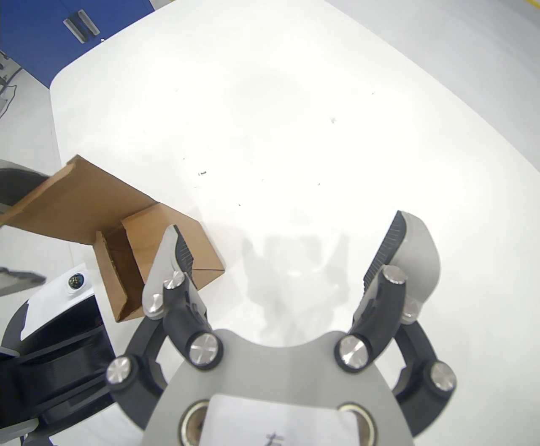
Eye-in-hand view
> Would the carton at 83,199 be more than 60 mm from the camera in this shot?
Yep
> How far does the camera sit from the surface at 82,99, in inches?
14.3
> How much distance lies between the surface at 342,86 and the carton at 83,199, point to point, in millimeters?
360
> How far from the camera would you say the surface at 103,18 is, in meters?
0.761
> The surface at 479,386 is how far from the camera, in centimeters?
19.0
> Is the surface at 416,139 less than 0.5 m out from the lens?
Yep
